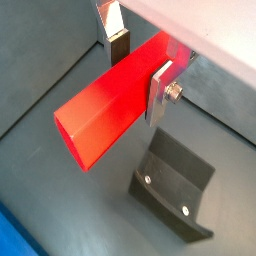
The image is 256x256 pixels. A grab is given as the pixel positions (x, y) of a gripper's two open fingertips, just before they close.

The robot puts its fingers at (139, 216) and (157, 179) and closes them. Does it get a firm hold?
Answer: Yes

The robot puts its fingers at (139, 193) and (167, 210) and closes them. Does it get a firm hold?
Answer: No

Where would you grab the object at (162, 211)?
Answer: [[160, 227], [163, 196]]

